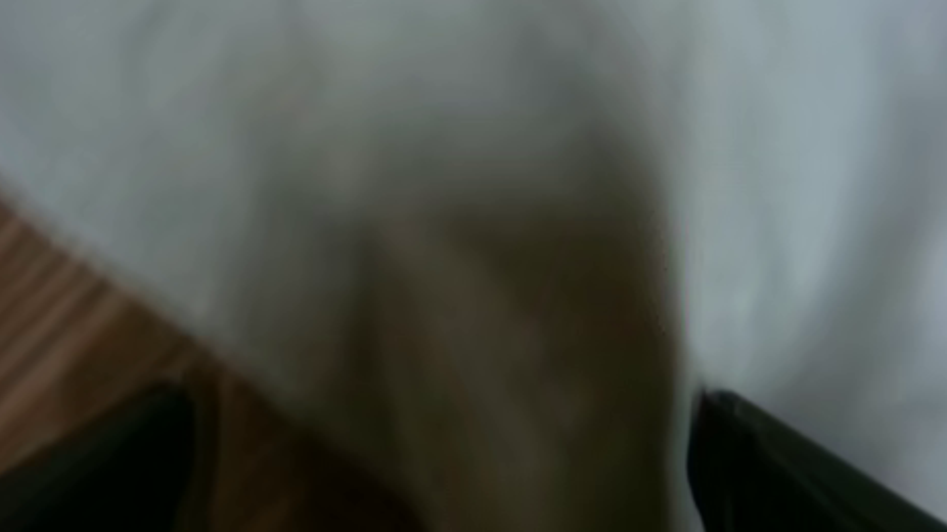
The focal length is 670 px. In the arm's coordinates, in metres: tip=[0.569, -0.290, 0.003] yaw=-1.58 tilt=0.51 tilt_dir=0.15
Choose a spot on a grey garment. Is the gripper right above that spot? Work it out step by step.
Grey garment: at (377, 66)
Where the gripper would land: (445, 400)
Offset right in the picture ≈ -0.010 m
Offset up in the picture ≈ 0.052 m
Picture right, in the arm's axes = (cos(yaw), sin(yaw)) = (cos(-1.58), sin(-1.58)) = (-0.009, -1.000)
Picture up, in the arm's axes = (-sin(yaw), cos(yaw)) = (1.000, -0.009)
Move = offset right · picture right + offset up · picture up = -0.010 · (-0.009, -1.000) + 0.052 · (1.000, -0.009) = (0.052, 0.010) m
New position = tip + move = (0.569, -0.290) + (0.052, 0.010) = (0.621, -0.280) m
Distance to move = √(0.052² + 0.010²) = 0.053 m
Lined up (within 0.02 m)? 0.053 ≥ 0.02, so no
